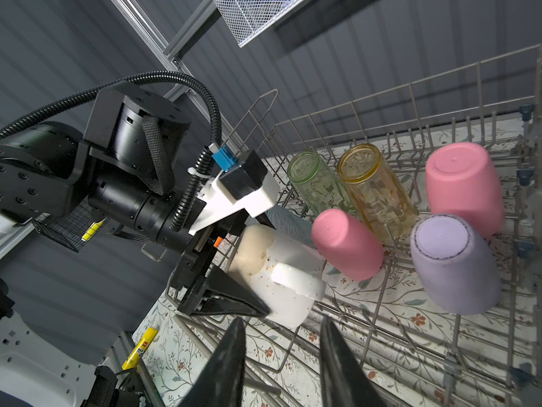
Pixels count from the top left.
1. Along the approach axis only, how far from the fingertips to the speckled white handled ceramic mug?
3.6 in more.
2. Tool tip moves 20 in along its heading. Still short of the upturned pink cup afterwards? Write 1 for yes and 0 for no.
0
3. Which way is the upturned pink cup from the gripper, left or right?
Right, I think.
